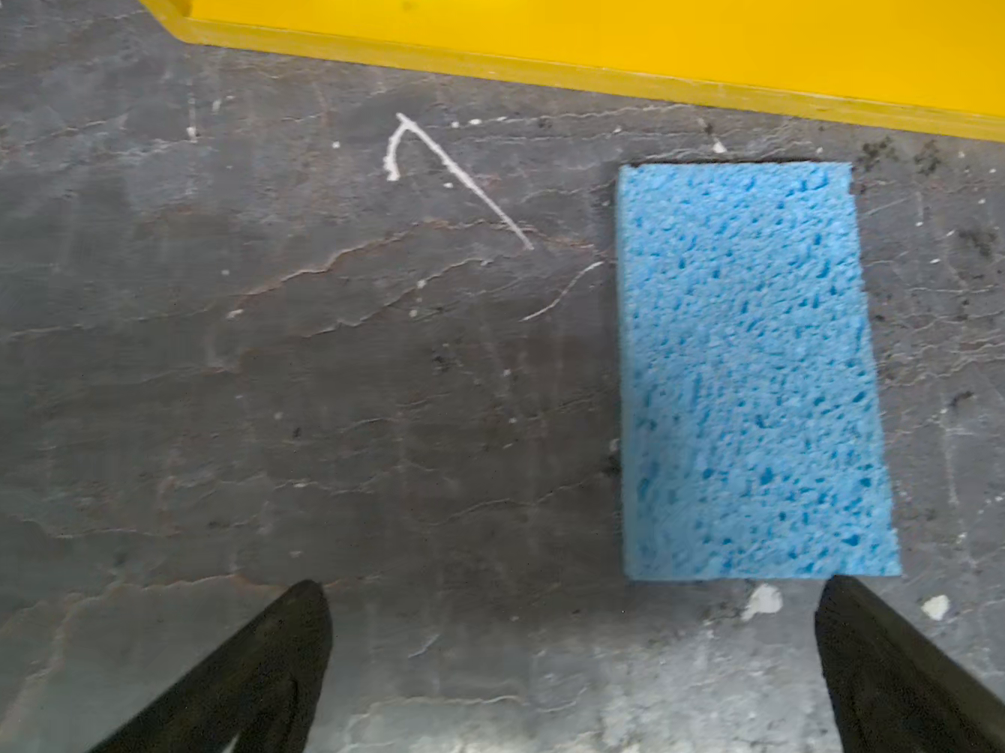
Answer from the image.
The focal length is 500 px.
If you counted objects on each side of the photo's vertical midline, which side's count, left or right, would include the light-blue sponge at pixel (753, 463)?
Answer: right
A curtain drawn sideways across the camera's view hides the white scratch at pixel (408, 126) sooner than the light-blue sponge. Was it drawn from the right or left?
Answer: left
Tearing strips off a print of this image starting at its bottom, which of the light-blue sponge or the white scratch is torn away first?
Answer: the light-blue sponge
